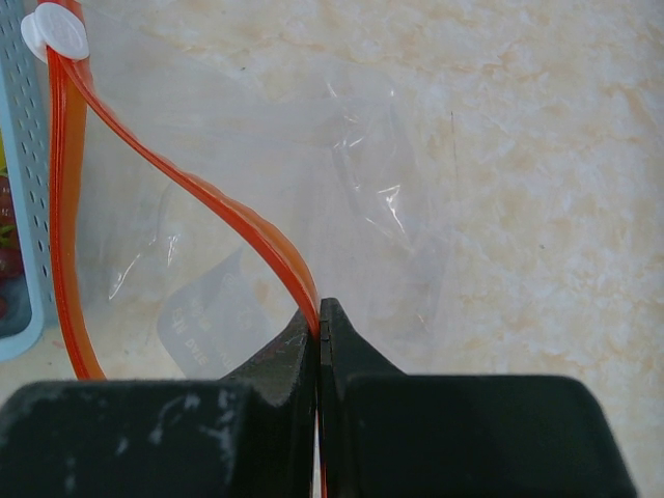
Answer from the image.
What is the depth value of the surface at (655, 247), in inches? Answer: 17 inches
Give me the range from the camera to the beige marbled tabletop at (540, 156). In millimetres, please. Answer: 399 millimetres
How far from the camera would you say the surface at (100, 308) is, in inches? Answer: 11 inches
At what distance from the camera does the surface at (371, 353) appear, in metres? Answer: 0.09 metres
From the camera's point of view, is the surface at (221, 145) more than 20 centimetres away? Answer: yes
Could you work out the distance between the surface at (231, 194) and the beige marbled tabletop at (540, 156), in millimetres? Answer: 299 millimetres
